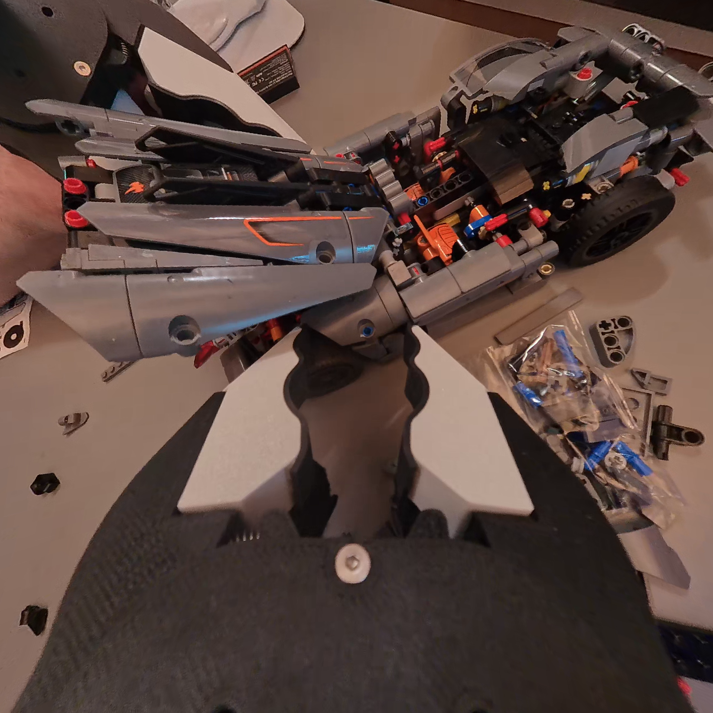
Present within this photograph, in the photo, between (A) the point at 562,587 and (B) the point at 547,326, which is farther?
(B) the point at 547,326

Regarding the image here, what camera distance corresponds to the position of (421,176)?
159mm

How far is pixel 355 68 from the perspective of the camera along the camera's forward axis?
0.844 ft

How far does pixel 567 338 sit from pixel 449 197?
9.1 cm

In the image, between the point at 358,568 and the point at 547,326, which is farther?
the point at 547,326

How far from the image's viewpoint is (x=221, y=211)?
0.344 feet

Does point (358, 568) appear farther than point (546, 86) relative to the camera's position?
No

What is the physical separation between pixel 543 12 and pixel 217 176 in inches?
10.91

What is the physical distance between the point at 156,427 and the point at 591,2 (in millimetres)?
426

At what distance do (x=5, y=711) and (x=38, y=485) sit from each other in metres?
0.135

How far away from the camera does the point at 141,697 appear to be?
3.7 cm

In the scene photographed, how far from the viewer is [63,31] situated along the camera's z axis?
0.431ft

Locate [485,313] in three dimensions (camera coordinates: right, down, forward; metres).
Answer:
(0.074, -0.025, 0.172)

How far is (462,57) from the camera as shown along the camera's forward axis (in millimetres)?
227

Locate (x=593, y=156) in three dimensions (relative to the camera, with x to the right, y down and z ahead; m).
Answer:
(0.100, -0.084, 0.126)

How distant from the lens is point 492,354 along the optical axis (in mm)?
163

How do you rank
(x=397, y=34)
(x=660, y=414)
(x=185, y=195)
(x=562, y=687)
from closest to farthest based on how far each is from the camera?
(x=562, y=687) < (x=185, y=195) < (x=660, y=414) < (x=397, y=34)

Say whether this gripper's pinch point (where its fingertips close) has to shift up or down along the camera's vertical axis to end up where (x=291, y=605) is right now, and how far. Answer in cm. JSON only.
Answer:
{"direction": "down", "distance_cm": 5.2}

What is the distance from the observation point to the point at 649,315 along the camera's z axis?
0.149 metres

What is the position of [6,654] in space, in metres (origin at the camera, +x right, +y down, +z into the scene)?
(-0.237, 0.202, 0.203)

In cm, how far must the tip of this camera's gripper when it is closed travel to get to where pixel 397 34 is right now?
27.8

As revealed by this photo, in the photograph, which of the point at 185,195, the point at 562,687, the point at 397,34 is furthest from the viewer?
the point at 397,34

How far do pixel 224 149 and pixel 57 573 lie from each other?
0.295m

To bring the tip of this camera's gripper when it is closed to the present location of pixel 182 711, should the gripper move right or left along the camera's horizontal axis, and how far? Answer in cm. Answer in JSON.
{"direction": "left", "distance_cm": 2.1}

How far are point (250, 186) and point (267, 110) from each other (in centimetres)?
9.2

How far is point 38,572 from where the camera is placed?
8.41 inches

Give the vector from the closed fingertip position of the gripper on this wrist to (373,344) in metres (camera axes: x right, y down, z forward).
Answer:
(0.008, 0.009, 0.004)
